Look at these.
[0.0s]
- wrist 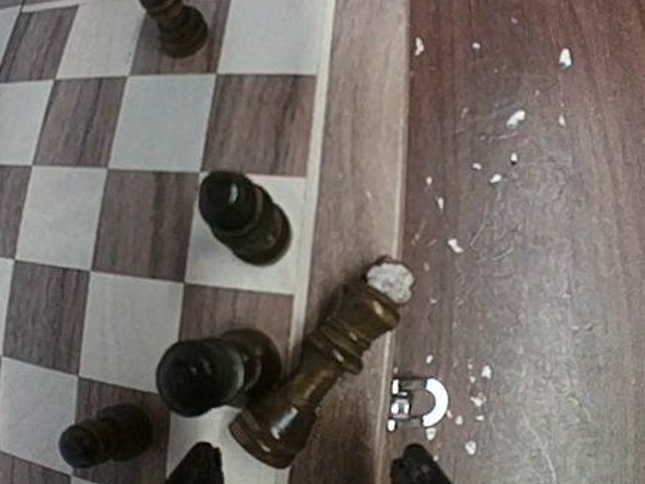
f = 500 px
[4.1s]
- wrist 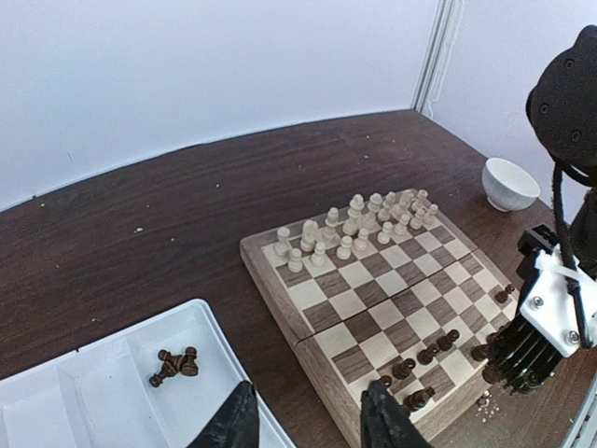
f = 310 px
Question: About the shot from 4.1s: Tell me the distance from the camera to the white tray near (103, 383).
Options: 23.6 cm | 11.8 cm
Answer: 23.6 cm

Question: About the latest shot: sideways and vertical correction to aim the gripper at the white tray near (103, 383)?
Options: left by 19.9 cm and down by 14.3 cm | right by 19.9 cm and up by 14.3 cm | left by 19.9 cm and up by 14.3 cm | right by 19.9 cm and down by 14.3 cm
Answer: left by 19.9 cm and down by 14.3 cm

